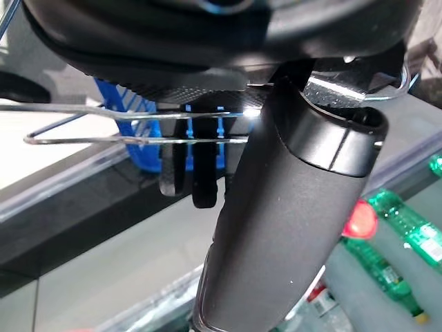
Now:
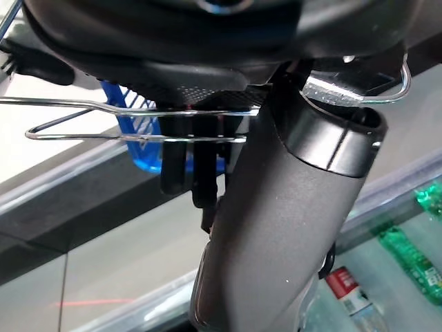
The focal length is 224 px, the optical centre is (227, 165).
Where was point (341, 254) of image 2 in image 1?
hidden
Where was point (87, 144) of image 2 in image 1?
[62, 164]
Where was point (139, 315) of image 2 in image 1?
out of view
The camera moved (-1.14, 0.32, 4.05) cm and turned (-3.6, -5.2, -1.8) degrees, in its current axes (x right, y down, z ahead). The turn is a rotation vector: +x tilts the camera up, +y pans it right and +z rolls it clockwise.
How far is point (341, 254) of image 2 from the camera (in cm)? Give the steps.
Same point in image 1: hidden, so can't triangulate
Depth ≈ 58.7 cm
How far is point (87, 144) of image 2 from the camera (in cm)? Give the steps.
Same point in image 1: (62, 164)
Lens distortion: small
Without the rotation = (62, 164) rotated by (3.6, 5.2, 1.8) degrees = (91, 146)
Disparity in x = 91 - 87 = 4 px, too small to triangulate
Depth ≈ 69.9 cm
